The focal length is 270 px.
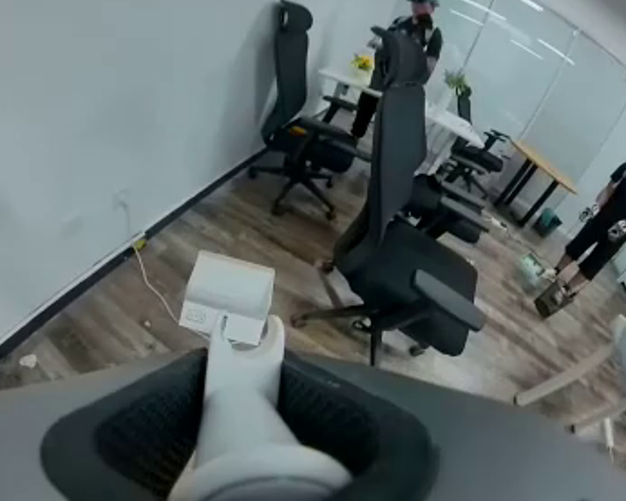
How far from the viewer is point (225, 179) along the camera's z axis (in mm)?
1630

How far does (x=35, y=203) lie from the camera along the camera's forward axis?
0.519 meters

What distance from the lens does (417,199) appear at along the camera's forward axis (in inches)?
57.74

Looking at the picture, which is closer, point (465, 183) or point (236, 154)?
point (236, 154)

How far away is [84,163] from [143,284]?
1.960ft

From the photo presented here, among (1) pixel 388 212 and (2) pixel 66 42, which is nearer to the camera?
(2) pixel 66 42

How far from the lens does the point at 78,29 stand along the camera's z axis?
14.80 inches

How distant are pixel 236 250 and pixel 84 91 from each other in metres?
0.985

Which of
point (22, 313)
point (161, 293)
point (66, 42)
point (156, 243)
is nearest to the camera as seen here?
point (66, 42)

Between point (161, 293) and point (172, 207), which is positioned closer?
point (161, 293)

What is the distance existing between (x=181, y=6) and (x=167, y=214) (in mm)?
945

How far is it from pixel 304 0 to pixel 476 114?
8.718 feet

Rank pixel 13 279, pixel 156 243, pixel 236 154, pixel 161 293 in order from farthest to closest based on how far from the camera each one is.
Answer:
pixel 236 154, pixel 156 243, pixel 161 293, pixel 13 279

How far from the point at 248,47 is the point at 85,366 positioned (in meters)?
1.566

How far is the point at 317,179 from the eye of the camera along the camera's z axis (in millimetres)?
2012

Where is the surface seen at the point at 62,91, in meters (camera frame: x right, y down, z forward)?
(-0.624, -0.404, 0.435)

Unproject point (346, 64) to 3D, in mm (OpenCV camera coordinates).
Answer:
(471, -2077, 2735)

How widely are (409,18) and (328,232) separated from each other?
1.806m

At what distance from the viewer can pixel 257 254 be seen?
4.557 ft

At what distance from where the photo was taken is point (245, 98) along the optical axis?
1324mm

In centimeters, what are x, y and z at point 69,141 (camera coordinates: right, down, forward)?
(-68.0, -30.1, 53.8)

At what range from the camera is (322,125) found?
127.6 cm

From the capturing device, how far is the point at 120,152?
74.8 centimetres
